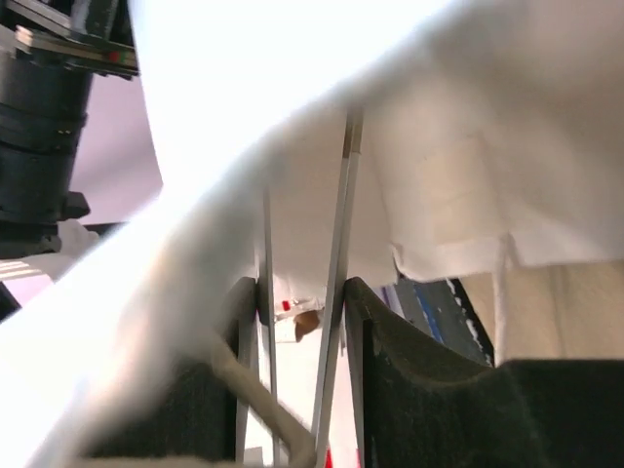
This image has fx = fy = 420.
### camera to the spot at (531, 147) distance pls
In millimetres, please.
143 mm

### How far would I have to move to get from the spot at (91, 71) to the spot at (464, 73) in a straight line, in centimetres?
20.0 cm

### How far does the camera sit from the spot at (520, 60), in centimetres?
13.4 cm

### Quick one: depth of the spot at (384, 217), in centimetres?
19.9 cm

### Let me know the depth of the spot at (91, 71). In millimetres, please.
234 mm

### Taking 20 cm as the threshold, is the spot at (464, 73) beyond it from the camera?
no

